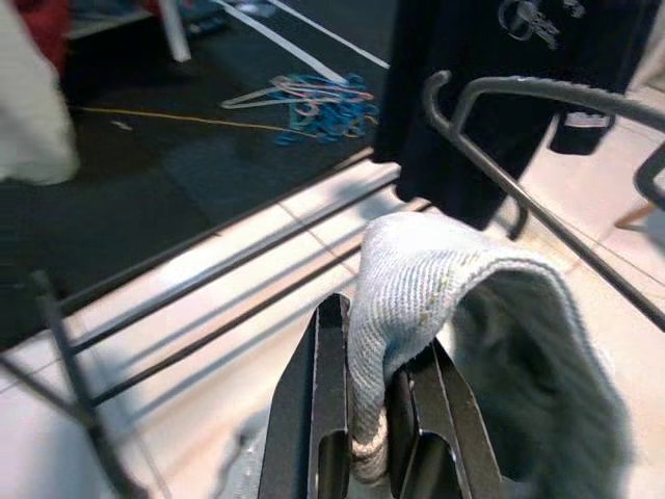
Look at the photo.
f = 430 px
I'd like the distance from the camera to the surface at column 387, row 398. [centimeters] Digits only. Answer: 7.4
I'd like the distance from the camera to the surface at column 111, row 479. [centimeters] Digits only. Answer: 65.6
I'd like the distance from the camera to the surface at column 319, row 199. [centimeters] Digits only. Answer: 116.4
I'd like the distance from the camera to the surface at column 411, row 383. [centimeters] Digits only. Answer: 7.0
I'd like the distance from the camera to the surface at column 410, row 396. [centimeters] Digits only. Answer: 6.8
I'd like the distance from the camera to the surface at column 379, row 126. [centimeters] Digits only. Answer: 83.3
